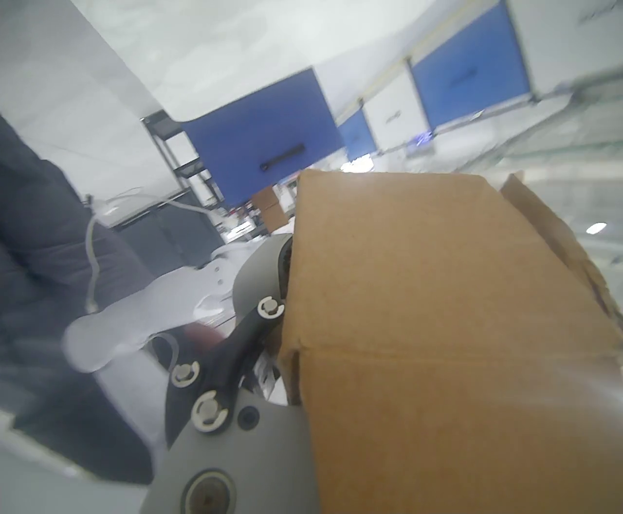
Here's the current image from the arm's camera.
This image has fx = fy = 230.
[request] Between the carton at pixel (x=438, y=317) and the point at (x=456, y=229), which is at greater depth?
[reply] point at (x=456, y=229)
[request] For this image, determine the depth of the point at (x=255, y=58). (in cm) Just the number.
[reply] 37.8
[request] Find the distance between the point at (x=48, y=241) and the camera. (in cm) Just the number.
[reply] 50.1
[request] how far is it the point at (x=361, y=186) to the carton at pixel (x=438, y=317)
(in cm) Just the number.
[reply] 6.1
